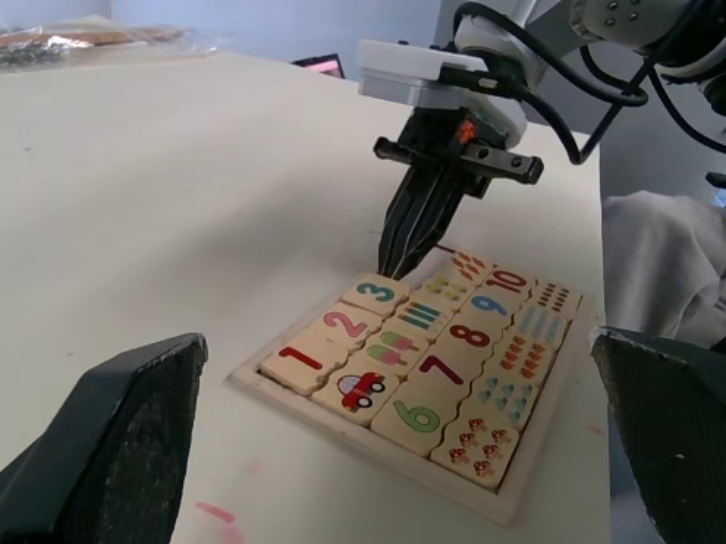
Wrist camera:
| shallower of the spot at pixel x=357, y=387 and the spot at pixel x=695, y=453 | the spot at pixel x=695, y=453 |
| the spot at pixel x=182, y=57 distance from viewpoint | 77 cm |
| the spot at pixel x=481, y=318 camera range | 32 cm |
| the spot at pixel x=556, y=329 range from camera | 32 cm |
